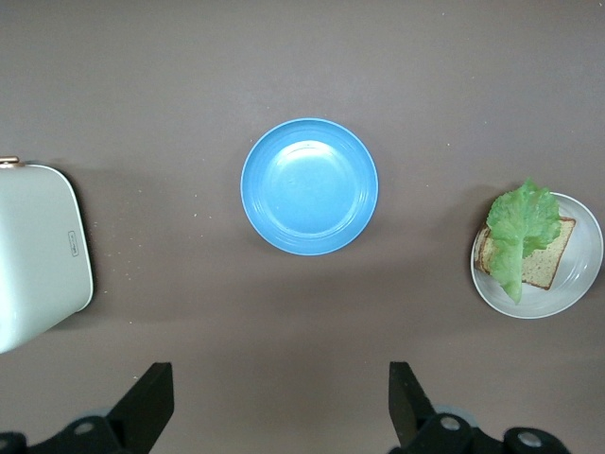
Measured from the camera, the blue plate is 54.4 centimetres away.
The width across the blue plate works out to 19.7 centimetres.
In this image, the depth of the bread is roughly 55.0 centimetres.
